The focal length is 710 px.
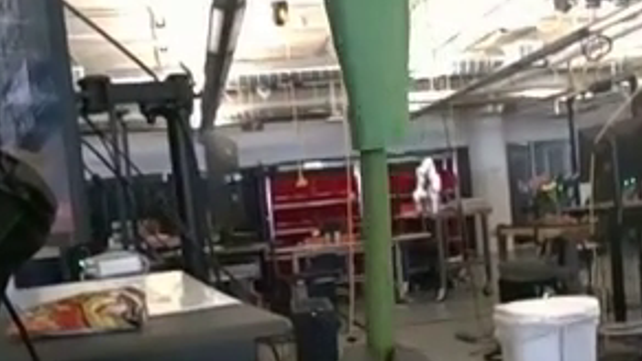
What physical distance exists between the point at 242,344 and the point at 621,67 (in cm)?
467.3

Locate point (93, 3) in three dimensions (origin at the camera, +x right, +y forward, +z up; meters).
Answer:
(-1.396, 4.472, 1.073)

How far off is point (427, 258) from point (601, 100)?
159.9 cm

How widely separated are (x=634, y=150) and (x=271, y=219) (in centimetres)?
226.6

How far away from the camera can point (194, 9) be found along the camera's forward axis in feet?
14.982

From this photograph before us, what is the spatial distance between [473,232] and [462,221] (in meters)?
0.109

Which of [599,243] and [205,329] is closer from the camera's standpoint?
[205,329]

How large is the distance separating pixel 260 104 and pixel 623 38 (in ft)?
8.242

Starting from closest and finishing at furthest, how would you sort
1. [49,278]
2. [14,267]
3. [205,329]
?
1. [14,267]
2. [205,329]
3. [49,278]

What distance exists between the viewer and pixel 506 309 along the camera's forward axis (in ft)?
10.457

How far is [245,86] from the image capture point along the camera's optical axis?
15.839ft

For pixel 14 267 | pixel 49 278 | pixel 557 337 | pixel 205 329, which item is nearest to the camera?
pixel 14 267

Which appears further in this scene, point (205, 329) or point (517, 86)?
point (517, 86)

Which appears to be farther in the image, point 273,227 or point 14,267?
point 273,227

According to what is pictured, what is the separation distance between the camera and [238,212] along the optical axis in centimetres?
471.9

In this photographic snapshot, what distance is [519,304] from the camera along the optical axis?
319.1 cm

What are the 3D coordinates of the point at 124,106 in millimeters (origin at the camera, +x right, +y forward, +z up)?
(-332, 1216, 122)

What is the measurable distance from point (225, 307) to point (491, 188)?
4.260 metres

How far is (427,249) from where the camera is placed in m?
5.052

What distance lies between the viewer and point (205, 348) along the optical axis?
2.711 ft

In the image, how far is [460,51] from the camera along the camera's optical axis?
4.989m

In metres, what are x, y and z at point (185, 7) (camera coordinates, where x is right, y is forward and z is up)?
(-0.850, 4.592, 1.072)

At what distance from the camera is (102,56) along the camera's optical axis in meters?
4.714
